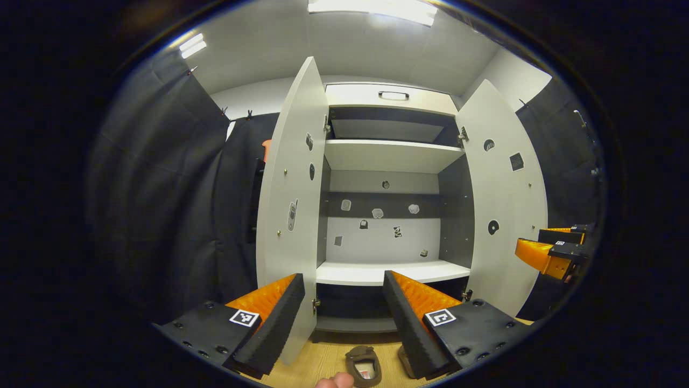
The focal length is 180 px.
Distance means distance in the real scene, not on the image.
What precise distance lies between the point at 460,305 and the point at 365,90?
0.763 meters

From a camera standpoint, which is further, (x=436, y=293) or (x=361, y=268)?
(x=361, y=268)

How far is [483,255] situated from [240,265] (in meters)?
1.246

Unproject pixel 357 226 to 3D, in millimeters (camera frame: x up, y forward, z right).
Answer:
(-138, 702, 61)

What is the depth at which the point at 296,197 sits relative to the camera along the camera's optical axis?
11.44 inches

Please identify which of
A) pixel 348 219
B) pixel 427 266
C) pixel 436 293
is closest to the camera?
pixel 436 293

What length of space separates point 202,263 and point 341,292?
30.45 inches

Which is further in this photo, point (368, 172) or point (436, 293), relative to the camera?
point (368, 172)

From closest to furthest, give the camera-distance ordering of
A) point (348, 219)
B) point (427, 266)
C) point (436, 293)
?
point (436, 293)
point (427, 266)
point (348, 219)

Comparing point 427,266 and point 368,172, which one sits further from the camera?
point 368,172

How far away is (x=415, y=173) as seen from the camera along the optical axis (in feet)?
2.393

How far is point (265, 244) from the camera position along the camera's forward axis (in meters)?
0.182

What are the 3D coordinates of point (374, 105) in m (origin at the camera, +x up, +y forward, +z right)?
(0.389, 0.556, 0.120)

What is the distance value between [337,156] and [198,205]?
0.809 m

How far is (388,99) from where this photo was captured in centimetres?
54.9

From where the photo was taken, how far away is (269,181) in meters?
0.203

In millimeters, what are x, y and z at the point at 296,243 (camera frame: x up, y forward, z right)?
(-92, 285, -81)

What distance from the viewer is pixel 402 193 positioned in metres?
0.710

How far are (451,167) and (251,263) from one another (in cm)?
128.4

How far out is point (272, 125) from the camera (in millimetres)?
1081

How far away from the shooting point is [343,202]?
2.381ft

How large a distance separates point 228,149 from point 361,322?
1.300m

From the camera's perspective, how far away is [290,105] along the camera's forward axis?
241mm
